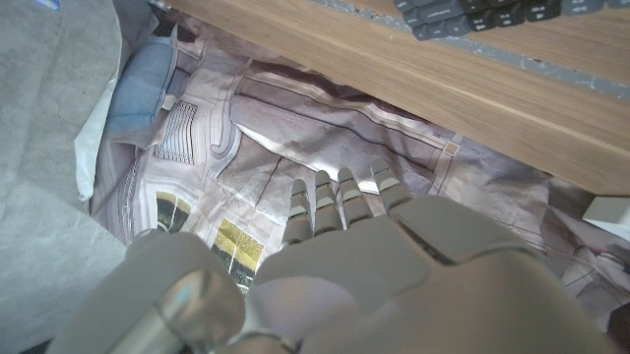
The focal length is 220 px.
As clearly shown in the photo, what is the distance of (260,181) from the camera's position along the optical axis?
1.937 ft

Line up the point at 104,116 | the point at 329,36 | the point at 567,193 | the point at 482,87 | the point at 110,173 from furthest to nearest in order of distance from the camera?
the point at 110,173, the point at 104,116, the point at 567,193, the point at 329,36, the point at 482,87

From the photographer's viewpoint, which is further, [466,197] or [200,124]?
[200,124]

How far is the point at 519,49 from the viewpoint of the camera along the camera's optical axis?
21.1 centimetres

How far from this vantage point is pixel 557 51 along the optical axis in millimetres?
193

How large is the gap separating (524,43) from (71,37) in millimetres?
1058

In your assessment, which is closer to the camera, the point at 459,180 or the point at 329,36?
the point at 329,36

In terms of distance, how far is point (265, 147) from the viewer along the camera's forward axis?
628 mm

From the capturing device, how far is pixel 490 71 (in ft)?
0.84

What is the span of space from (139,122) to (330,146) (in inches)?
28.97

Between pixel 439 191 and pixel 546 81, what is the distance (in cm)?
27.9

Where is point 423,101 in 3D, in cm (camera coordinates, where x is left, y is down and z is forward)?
(-21.6, -14.0, 41.9)

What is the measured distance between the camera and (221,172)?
67.0cm

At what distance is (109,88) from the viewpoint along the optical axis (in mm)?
746

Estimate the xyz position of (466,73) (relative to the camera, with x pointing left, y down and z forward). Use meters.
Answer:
(-0.199, -0.128, 0.281)

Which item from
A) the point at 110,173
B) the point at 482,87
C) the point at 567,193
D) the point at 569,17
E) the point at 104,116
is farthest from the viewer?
the point at 110,173

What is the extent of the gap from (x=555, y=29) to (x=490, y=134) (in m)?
0.26

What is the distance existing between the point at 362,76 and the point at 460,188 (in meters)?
0.31

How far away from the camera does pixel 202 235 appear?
2.039ft

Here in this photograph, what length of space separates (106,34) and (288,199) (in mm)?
781

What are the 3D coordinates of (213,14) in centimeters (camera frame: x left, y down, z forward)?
(27.0, -42.9, 61.3)

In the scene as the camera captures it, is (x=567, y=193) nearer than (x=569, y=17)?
No

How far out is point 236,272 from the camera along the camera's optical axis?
1.878 ft
